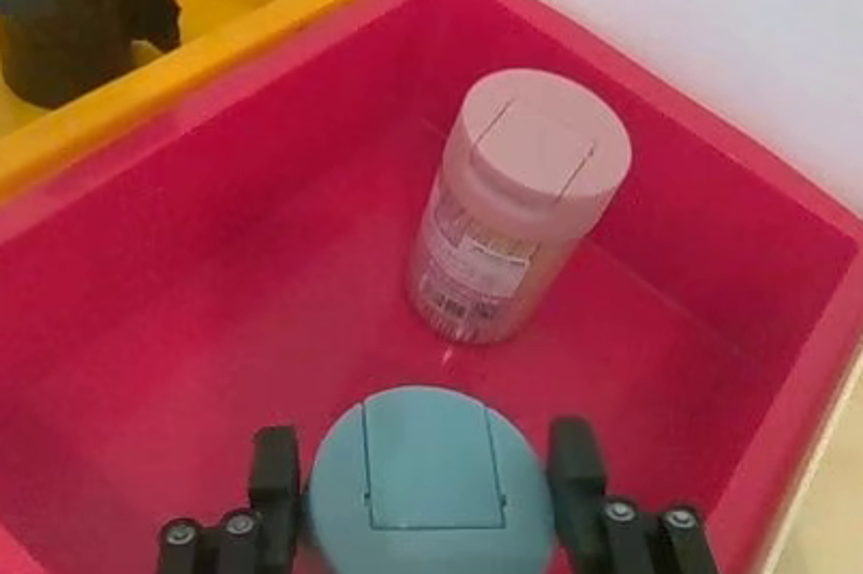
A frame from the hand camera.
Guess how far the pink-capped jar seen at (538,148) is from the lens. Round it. 23 cm, roughly.
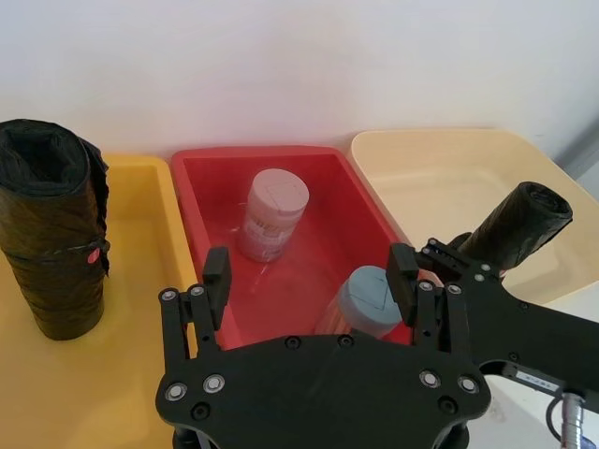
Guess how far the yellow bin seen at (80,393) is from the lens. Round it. 25 cm, roughly.
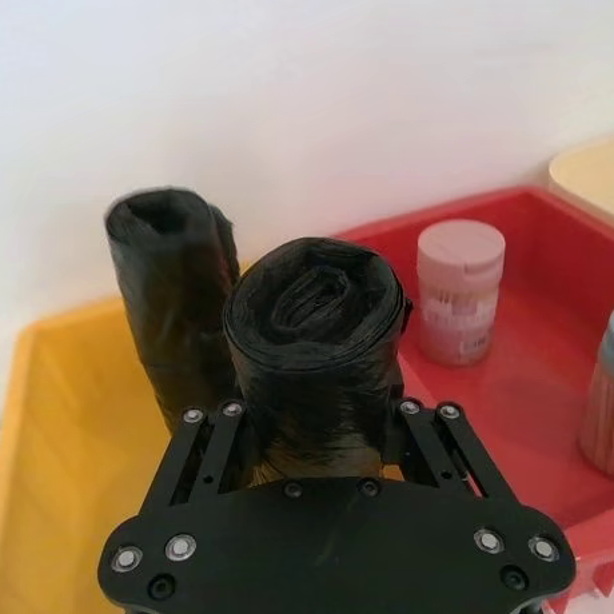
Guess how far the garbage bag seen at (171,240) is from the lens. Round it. 20 cm, roughly.
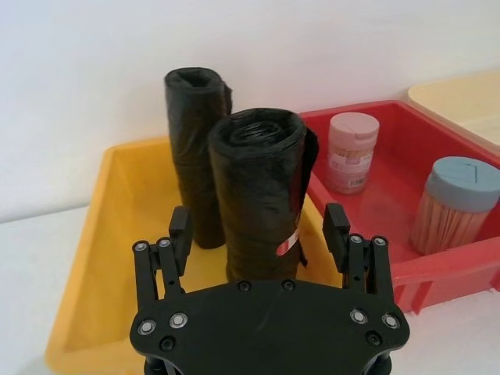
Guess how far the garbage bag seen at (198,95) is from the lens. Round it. 21 cm, roughly.
